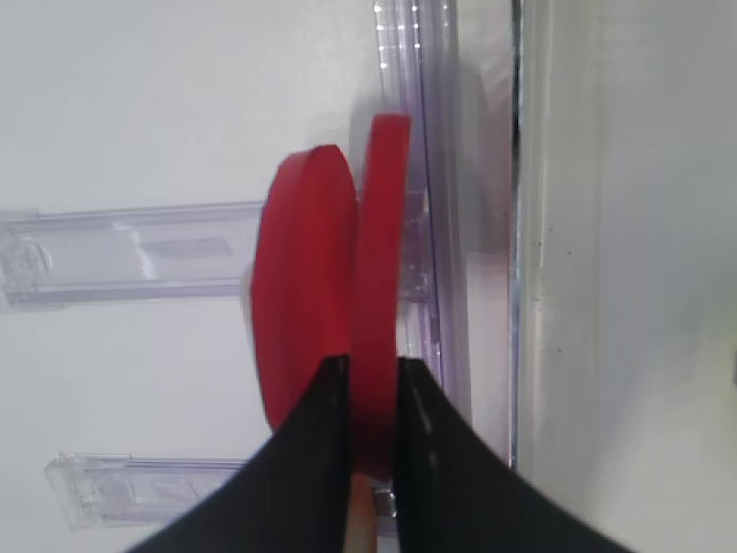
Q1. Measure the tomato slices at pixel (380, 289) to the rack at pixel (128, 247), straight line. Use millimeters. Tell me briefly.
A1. approx 145 millimetres

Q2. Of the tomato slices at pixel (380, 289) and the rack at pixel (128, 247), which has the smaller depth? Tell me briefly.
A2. The tomato slices is closest.

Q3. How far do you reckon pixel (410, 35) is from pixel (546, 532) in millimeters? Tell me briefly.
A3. Looks like 135 millimetres.

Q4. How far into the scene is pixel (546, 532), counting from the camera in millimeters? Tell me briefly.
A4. About 61 millimetres.

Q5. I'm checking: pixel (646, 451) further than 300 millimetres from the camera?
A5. no

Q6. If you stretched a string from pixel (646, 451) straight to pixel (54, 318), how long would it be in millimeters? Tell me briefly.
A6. approx 234 millimetres

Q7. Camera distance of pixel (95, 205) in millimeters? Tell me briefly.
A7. Approximately 202 millimetres.

